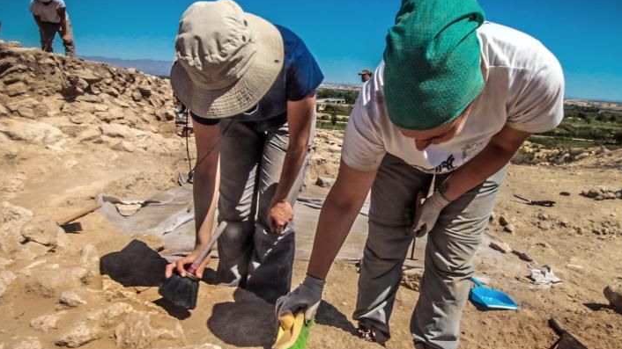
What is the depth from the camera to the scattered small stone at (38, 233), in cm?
224.2
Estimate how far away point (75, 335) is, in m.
1.616
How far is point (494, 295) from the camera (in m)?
2.863
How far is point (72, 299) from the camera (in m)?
1.800
